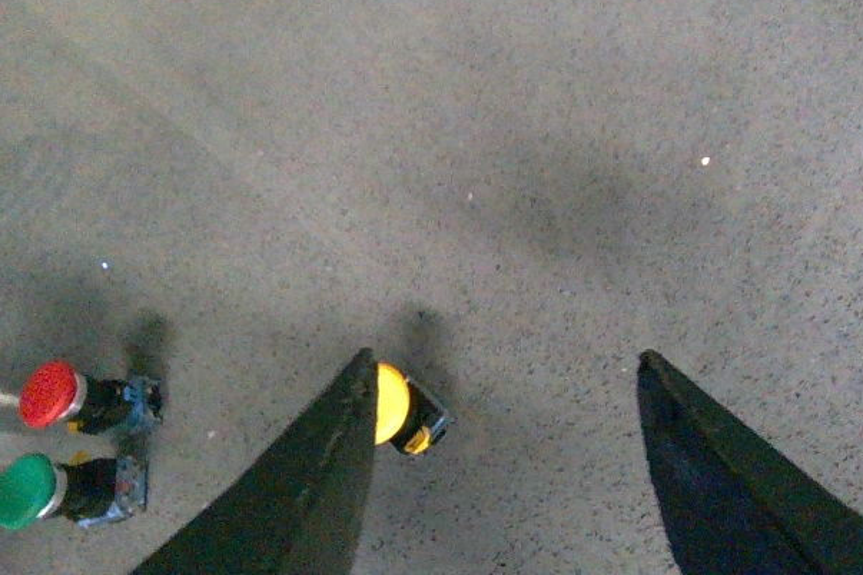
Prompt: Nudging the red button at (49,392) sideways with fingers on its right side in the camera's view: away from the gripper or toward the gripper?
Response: away from the gripper

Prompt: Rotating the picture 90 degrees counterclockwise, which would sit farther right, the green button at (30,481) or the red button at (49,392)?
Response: the green button

